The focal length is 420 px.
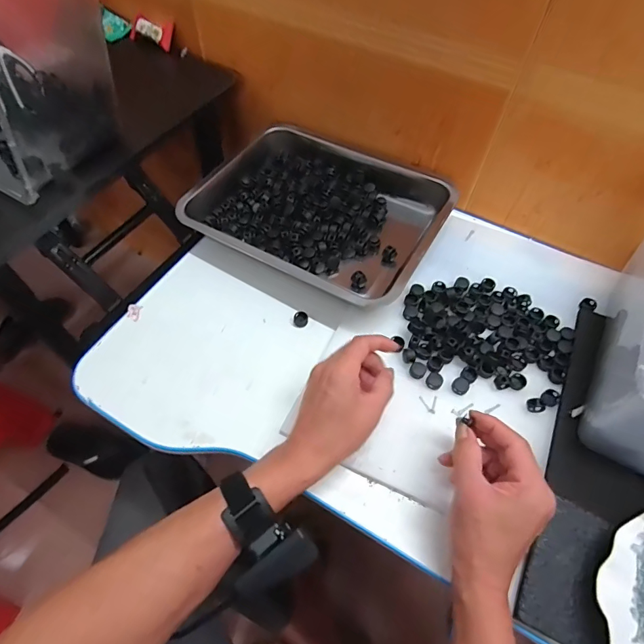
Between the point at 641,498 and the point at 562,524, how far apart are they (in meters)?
0.07

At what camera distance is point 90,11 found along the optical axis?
1.462 ft

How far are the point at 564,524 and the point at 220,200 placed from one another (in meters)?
0.56

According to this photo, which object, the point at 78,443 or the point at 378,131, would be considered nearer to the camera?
the point at 378,131

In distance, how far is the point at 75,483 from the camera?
1.05 m

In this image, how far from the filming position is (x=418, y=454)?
0.42 metres

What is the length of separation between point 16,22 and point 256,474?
0.75 m

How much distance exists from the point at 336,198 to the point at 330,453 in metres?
0.36

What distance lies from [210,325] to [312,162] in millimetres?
303

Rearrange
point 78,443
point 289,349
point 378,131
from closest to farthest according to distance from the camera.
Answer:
point 289,349, point 378,131, point 78,443

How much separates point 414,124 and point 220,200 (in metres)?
0.29

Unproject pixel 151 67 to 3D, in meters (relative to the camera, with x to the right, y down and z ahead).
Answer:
(-0.256, -0.382, 0.632)

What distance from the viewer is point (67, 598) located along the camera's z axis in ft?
0.93

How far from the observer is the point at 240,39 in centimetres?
61.2

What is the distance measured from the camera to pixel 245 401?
17.89 inches

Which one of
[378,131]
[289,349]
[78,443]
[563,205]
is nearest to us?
[289,349]

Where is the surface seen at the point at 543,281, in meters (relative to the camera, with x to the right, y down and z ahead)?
(0.278, -0.052, 0.528)

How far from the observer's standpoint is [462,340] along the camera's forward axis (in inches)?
18.35

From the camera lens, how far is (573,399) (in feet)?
1.46

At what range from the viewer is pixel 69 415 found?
1130mm

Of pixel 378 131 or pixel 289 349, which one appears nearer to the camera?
pixel 289 349

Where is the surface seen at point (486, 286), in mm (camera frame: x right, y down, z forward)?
(203, -44, 520)

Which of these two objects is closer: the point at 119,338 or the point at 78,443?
the point at 119,338
